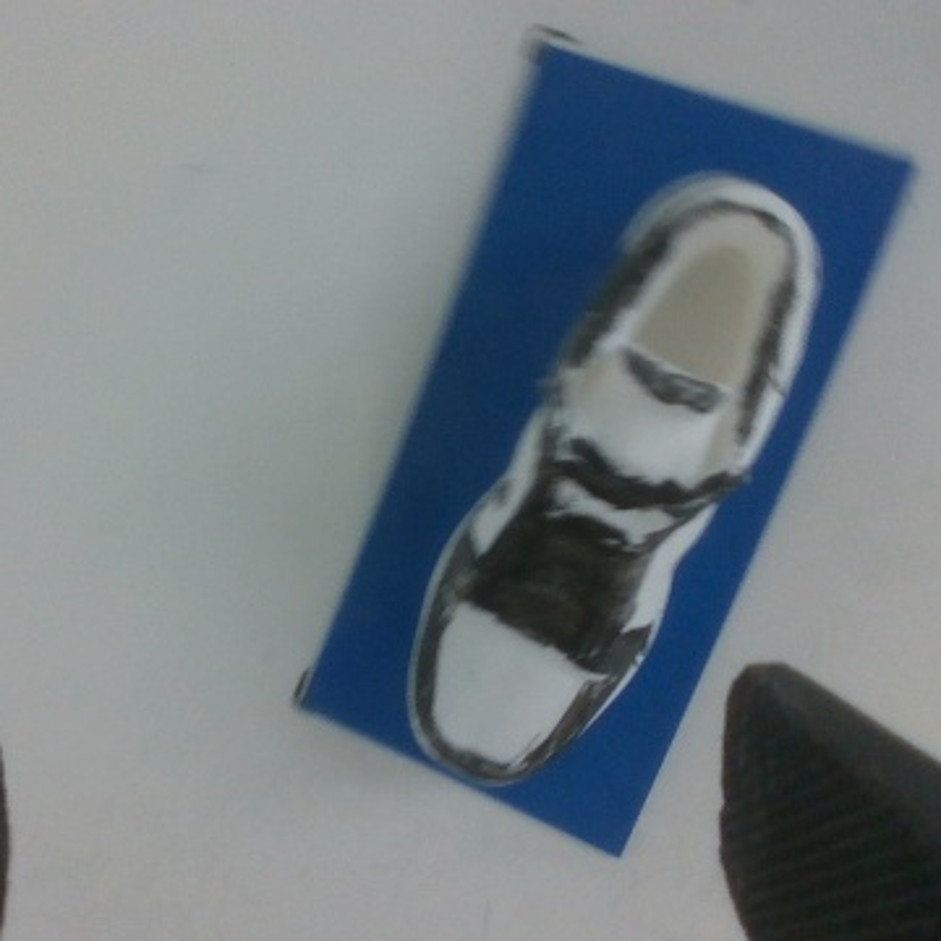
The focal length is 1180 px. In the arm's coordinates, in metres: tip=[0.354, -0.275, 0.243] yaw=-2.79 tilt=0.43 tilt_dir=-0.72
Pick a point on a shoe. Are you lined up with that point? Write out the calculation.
Shoe: at (652, 422)
Spot straight below the gripper: (511, 604)
Offset right in the picture ≈ 0.034 m
Offset up in the picture ≈ 0.042 m
Picture right, in the arm's axes = (cos(yaw), sin(yaw)) = (cos(-2.79), sin(-2.79)) = (-0.939, -0.344)
Picture up, in the arm's axes = (-sin(yaw), cos(yaw)) = (0.344, -0.939)
Move = offset right · picture right + offset up · picture up = 0.034 · (-0.939, -0.344) + 0.042 · (0.344, -0.939) = (-0.017, -0.051) m
Goal = tip + move = (0.354, -0.275) + (-0.017, -0.051) = (0.337, -0.326) m
Length of the move = √((-0.017)² + (-0.051)²) = 0.054 m
Lined up (within 0.02 m)? 0.054 ≥ 0.02, so no
